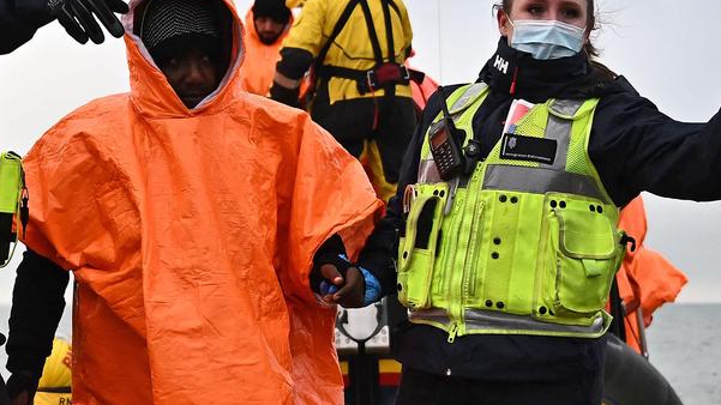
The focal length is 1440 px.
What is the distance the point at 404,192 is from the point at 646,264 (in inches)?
212

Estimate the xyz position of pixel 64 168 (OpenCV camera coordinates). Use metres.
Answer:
(-0.77, -0.09, 3.69)

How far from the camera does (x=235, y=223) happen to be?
3.63 metres

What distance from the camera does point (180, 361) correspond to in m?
3.51

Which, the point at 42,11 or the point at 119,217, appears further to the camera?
the point at 119,217

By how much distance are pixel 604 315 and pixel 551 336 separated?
24 centimetres

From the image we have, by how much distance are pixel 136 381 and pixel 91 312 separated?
8.6 inches

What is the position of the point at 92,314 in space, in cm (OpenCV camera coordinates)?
(-71, 30, 377)

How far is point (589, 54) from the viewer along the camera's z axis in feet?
13.1

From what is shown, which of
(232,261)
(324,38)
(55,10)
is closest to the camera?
(55,10)

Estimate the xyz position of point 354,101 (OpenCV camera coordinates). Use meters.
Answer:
(-0.03, -0.48, 6.82)

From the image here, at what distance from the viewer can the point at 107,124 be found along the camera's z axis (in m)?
3.71

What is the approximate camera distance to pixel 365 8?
22.4ft

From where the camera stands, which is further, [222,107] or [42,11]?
[222,107]

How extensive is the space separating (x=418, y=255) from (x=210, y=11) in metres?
0.85

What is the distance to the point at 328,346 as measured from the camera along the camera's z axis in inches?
153

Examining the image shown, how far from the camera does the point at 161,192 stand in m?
3.64

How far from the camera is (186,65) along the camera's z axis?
3.76 meters

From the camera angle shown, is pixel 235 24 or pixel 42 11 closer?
pixel 42 11

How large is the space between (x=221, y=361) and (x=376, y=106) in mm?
3455

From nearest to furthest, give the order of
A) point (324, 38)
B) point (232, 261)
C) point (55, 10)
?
point (55, 10) < point (232, 261) < point (324, 38)

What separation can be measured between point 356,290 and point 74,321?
78 cm

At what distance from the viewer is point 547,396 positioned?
3686mm
